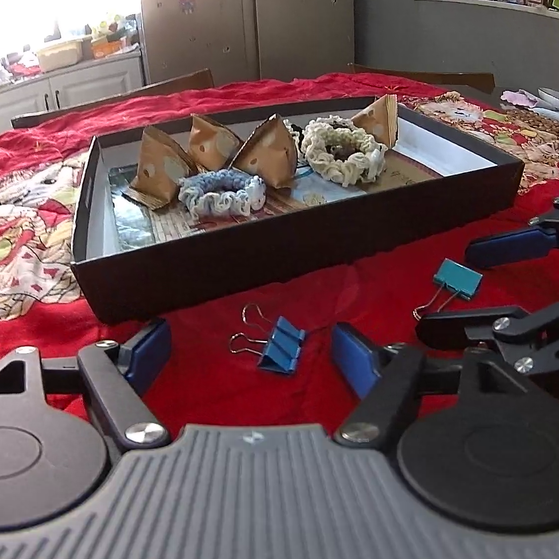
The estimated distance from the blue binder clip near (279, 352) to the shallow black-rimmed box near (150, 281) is 70 mm.
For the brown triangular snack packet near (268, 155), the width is 41 mm.
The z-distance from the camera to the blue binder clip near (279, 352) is 155 mm.
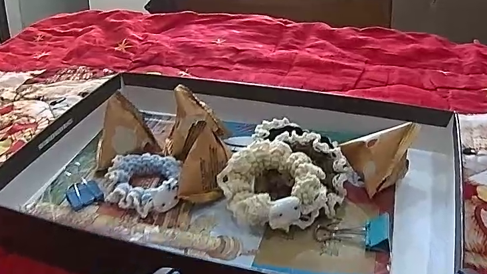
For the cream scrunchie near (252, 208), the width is 70 mm.
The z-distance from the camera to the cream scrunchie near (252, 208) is 306 mm.
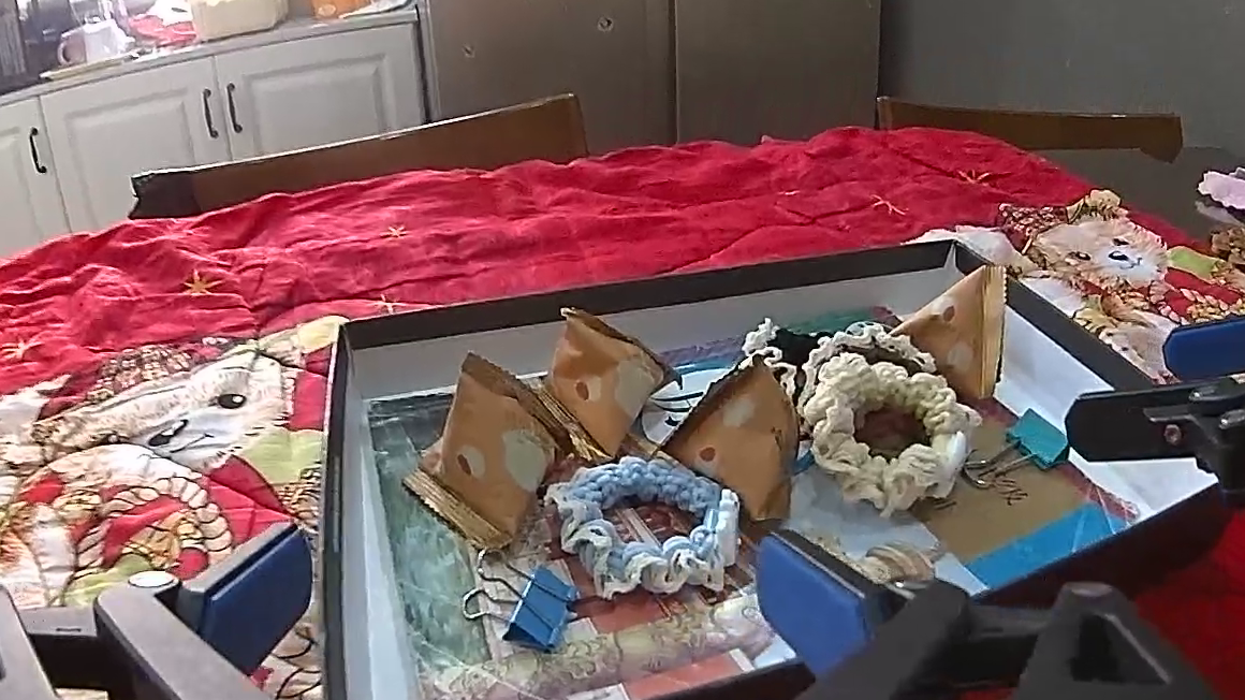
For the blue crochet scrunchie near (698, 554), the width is 57 mm.
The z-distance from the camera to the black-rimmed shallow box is 216 mm.
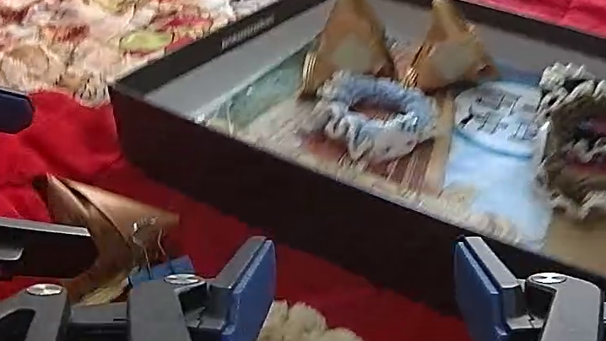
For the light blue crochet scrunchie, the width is 59 mm.
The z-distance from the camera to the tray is 226 mm.
